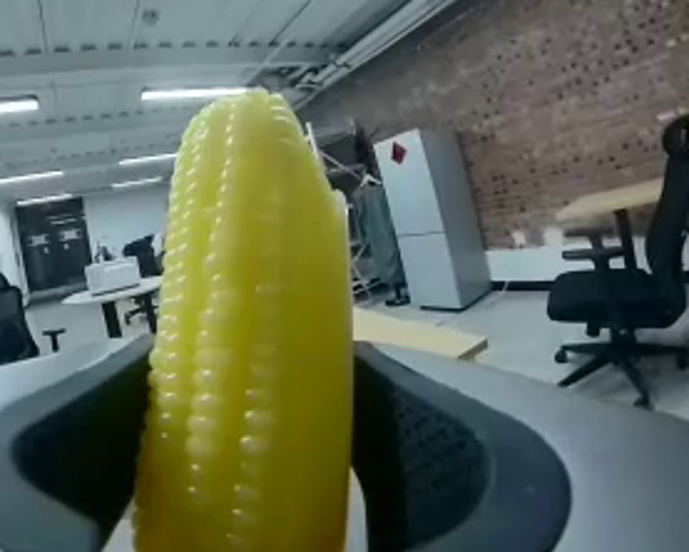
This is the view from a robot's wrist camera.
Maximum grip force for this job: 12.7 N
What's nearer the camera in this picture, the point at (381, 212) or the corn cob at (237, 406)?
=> corn cob at (237, 406)
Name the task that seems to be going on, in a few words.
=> Gripping a corn cob
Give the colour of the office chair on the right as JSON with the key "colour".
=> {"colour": "black"}
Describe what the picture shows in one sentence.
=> A gripper's dark jaws are around a yellow corn cob in an office-like room with a brick wall, a refrigerator, desks and black office chairs.
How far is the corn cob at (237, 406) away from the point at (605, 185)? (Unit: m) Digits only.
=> 3.10
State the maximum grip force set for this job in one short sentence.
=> The maximum grip force is 12.7 N.
